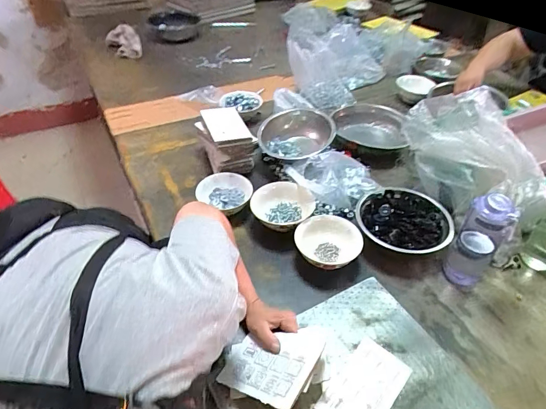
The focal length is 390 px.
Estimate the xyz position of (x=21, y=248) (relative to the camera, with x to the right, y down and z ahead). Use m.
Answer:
(-0.447, 0.078, 0.700)

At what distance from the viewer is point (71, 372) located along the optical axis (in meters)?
0.472

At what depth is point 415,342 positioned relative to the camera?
2.349 feet

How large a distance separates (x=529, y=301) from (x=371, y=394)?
41.4cm

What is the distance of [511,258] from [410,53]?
3.263 ft

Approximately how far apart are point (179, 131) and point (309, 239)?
18.30 inches

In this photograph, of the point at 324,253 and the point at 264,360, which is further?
the point at 324,253

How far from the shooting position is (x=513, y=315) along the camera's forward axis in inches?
30.34

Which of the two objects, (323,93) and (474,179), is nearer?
(474,179)

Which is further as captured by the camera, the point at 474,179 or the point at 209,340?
the point at 474,179

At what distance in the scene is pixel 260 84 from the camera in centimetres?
163.2

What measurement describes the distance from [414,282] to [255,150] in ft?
1.654

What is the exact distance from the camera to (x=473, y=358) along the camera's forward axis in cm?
69.7

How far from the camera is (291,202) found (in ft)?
3.111

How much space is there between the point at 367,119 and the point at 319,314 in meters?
0.740

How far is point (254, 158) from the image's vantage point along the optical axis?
3.413 feet

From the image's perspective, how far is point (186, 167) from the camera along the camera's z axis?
1.120 meters

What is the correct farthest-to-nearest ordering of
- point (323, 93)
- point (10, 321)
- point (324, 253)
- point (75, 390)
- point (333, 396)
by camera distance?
point (323, 93) → point (324, 253) → point (333, 396) → point (10, 321) → point (75, 390)

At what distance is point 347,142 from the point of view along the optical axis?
1.143 meters

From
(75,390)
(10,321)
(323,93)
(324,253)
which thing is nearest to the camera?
(75,390)

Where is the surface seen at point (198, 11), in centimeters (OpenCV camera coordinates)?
(-36.2, -94.0, 191.2)

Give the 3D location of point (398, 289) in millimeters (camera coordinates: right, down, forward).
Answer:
(261, 178, 808)

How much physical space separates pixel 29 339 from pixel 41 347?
0.084 feet
